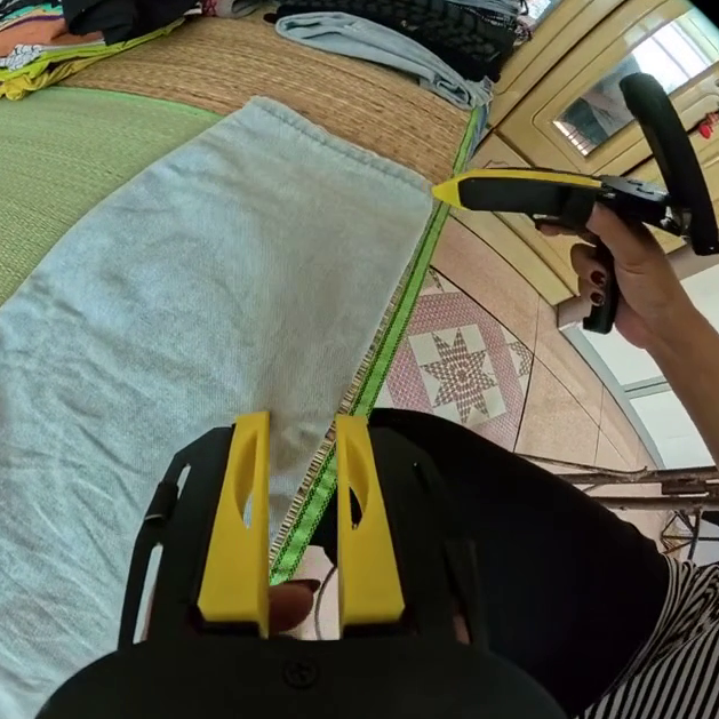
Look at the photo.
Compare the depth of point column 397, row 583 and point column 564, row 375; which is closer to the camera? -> point column 397, row 583
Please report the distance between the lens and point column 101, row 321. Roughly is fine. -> around 194 mm
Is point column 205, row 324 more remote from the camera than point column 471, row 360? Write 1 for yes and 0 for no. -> 0
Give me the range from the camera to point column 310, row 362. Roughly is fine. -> around 239 mm
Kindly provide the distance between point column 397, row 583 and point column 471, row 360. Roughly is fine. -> around 1201 mm
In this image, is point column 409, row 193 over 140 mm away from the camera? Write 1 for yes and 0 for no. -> 1
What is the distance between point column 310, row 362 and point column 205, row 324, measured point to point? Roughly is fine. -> around 85 mm
